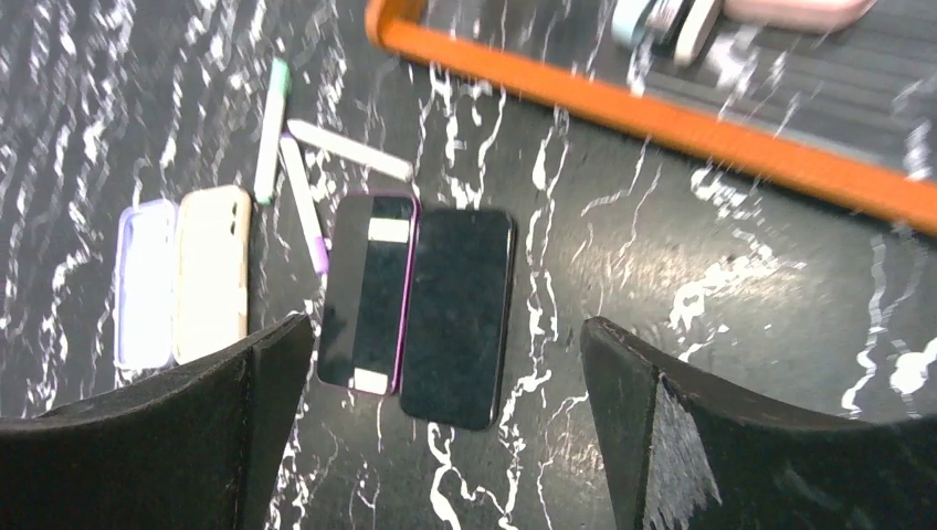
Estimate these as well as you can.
In the gripper's forward direction, the gap from the tips to the mint pen at <264, 177> measures 23.7 centimetres.
In the left-right direction, the mint pen at <264, 177> is displaced from the claw by 16.1 centimetres left.
The phone case at <145, 267> is located 42.9 centimetres from the end effector's fingertips.
